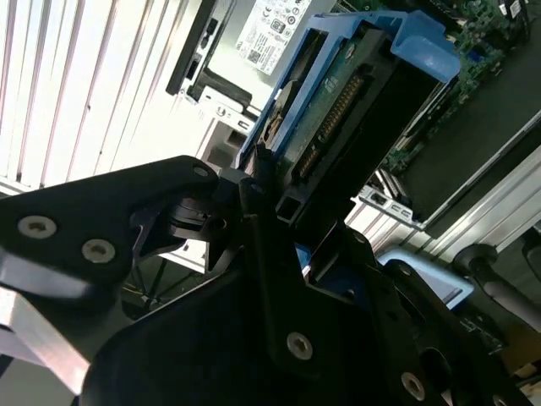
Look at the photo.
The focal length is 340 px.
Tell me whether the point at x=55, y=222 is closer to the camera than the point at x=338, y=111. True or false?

True

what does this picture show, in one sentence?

a close-up of a black gripper at a blue-framed electronic part, with circuit boards and a bright ribbed surface around it.

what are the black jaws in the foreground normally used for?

they're for gripping and holding things so they can be picked up or moved.

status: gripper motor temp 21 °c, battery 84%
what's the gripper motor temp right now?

21 °c

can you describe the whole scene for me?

a black gripper with several metal screws fills the lower part of the view, reaching toward a blue and black piece of hardware with a long connector on it. behind it are a white label with codes, some green circuit board and pale ribbed surfaces. the view is tilted and quite bright on the left.

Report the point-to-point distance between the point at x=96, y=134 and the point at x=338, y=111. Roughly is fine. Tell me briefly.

Around 53cm, point to point.

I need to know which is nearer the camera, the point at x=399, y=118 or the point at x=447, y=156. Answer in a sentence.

The nearer one is the point at x=399, y=118.

